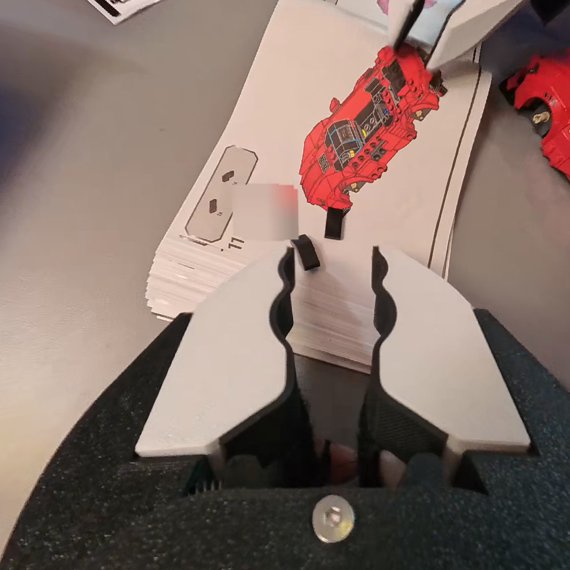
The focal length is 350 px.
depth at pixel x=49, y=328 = 158 mm
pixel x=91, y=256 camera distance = 167 mm
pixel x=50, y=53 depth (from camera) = 199 mm
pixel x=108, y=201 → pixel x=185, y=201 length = 33 mm
